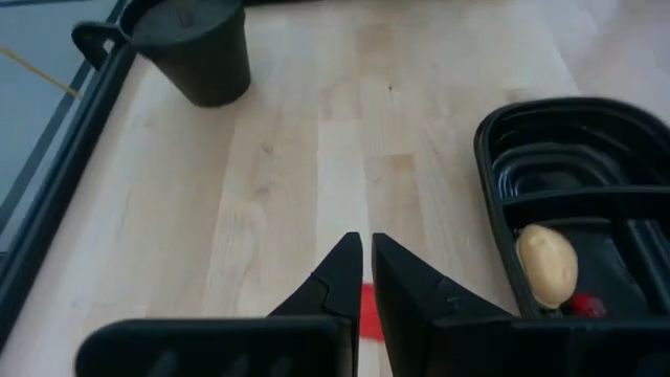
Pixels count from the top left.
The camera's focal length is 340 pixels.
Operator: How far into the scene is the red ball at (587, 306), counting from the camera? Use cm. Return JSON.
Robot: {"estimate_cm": 23.1}
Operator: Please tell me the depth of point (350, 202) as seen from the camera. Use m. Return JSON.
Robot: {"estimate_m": 0.315}
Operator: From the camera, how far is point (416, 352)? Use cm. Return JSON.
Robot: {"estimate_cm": 6.6}
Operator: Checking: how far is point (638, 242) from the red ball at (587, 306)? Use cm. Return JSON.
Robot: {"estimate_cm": 7.7}
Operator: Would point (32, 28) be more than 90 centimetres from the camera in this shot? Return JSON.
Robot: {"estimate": true}
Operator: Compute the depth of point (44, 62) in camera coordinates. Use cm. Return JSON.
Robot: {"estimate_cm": 192.8}
